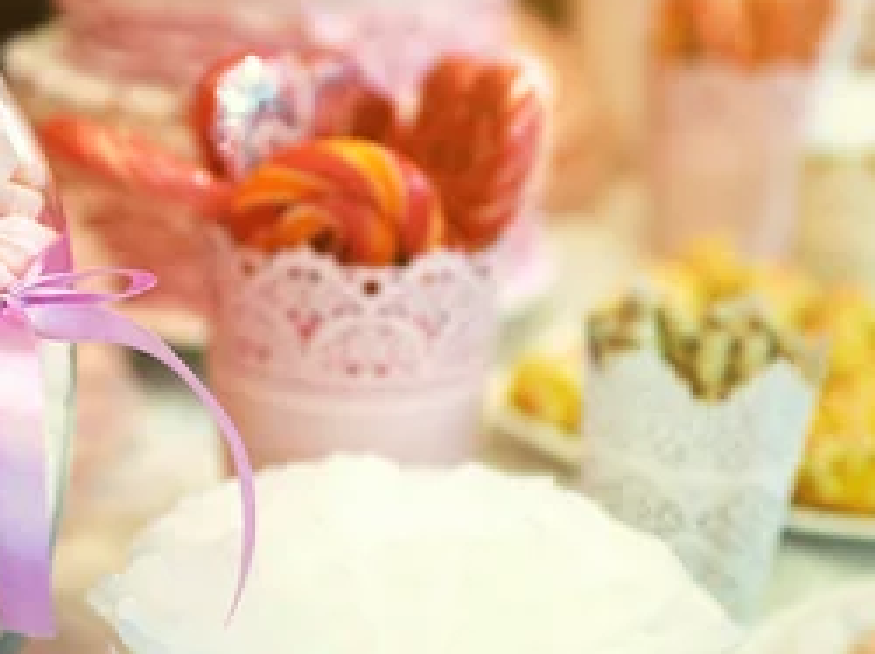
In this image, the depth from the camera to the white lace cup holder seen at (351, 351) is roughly 0.789 metres.
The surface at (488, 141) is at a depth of 0.812 metres.
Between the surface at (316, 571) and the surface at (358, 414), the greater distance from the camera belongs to the surface at (358, 414).
